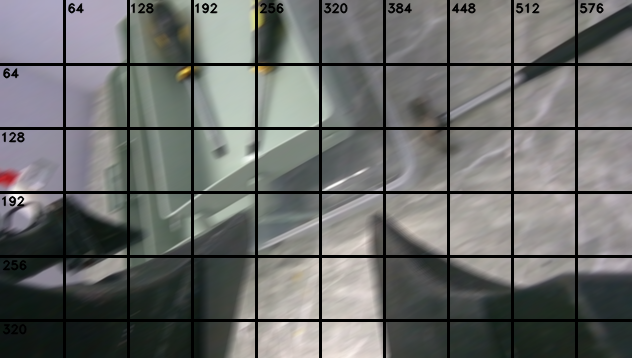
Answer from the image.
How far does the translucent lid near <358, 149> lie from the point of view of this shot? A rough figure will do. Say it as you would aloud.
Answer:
Forty-five centimetres.
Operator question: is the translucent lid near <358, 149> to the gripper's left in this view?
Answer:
No.
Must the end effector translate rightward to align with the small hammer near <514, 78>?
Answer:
Yes.
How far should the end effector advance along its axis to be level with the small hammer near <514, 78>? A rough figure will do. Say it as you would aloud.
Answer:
Twenty-three centimetres.
